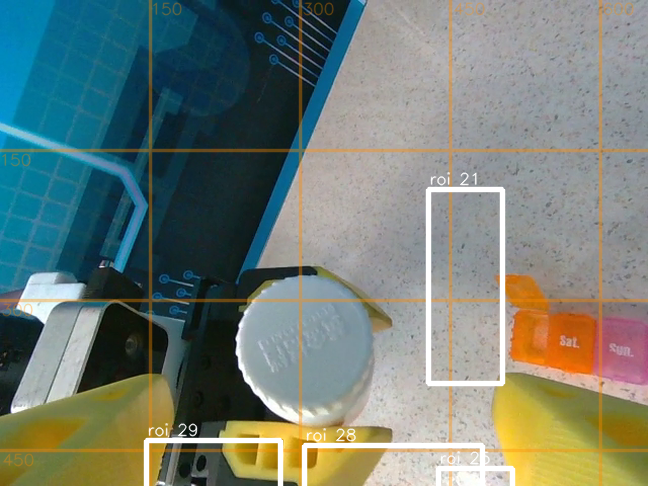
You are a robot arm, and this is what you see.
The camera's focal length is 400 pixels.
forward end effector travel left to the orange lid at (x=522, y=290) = 18 cm.
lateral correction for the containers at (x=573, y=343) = Right.
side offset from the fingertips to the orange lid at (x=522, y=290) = 14 cm right.
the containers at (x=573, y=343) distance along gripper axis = 15 cm.
